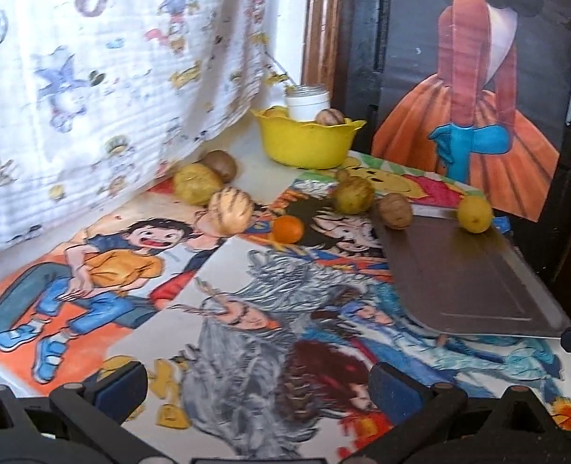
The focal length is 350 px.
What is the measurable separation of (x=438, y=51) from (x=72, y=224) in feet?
3.141

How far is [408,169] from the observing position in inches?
29.32

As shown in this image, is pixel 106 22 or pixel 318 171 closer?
pixel 106 22

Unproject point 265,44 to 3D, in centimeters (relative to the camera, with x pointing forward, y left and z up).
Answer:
(64.5, 3.3, 38.9)

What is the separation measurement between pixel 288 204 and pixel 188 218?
5.54 inches

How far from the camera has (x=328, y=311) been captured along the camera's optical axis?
0.271 meters

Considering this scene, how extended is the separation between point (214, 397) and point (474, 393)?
0.186 meters

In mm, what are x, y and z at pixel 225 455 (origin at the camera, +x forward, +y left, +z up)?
(140, 28, -106)

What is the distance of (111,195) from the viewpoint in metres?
0.323

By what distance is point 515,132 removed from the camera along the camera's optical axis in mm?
832

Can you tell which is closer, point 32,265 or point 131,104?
point 32,265

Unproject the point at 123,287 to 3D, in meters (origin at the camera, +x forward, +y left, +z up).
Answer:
(0.270, 0.137, -0.044)

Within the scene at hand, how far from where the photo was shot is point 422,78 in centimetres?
85.7

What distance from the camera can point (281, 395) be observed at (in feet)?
0.601

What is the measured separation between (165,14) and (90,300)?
0.983 ft

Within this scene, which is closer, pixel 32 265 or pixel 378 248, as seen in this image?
pixel 32 265

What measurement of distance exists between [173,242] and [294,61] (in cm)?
57.4

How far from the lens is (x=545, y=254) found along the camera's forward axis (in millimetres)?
936

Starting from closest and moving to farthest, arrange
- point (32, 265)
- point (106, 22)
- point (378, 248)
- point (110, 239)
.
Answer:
1. point (106, 22)
2. point (32, 265)
3. point (110, 239)
4. point (378, 248)

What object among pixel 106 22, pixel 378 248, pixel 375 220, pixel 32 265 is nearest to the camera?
pixel 106 22

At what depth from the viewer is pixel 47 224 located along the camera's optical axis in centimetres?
24.9

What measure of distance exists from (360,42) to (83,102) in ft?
2.755

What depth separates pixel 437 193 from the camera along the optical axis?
64.9 cm
